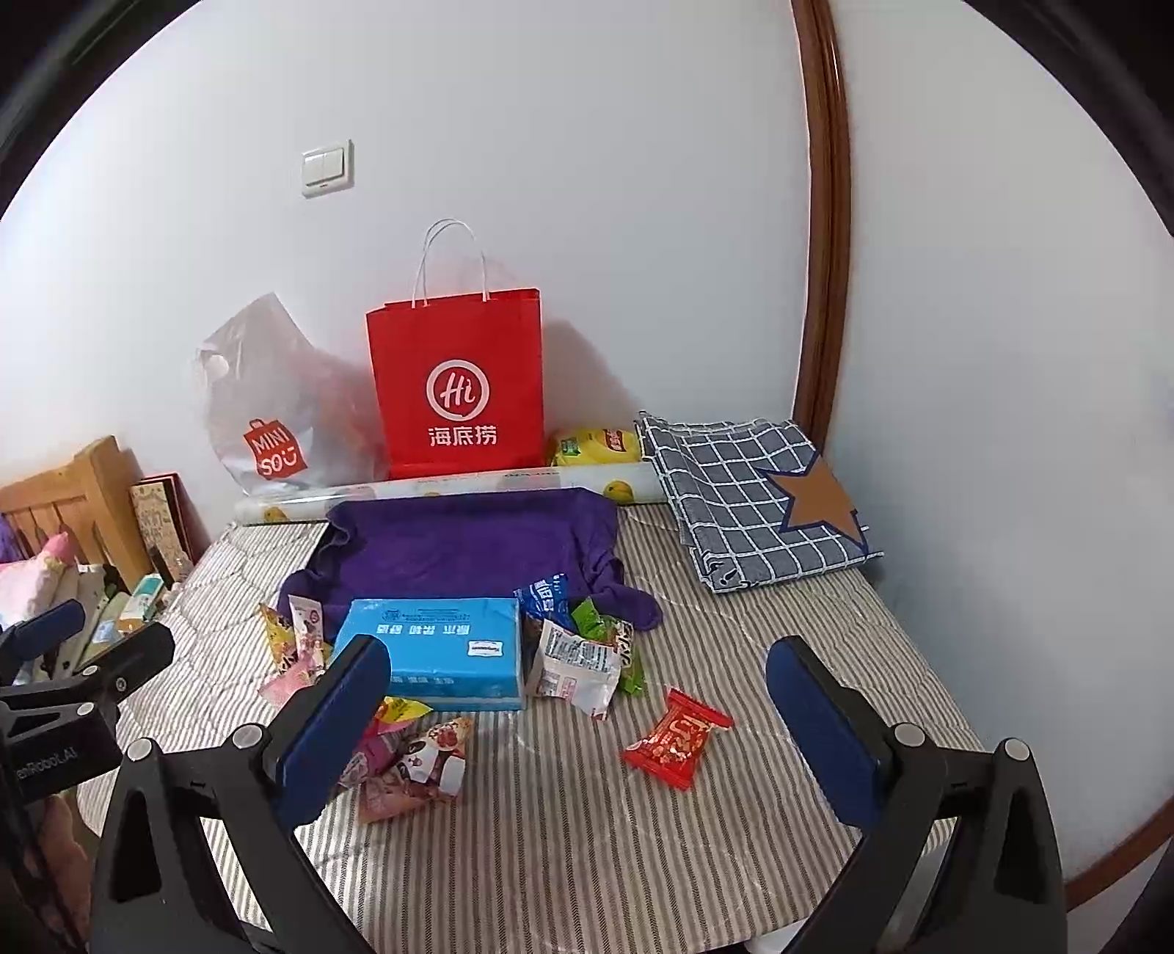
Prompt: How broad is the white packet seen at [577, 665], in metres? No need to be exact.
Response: About 0.07 metres, judging by the image.

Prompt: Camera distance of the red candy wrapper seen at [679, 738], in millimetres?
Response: Its depth is about 294 millimetres.

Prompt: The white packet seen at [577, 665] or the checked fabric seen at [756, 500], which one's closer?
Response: The white packet, it seems.

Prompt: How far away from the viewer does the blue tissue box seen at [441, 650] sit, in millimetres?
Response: Around 322 millimetres.

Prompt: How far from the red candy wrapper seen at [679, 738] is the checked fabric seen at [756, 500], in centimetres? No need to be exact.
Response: My estimate is 36 centimetres.

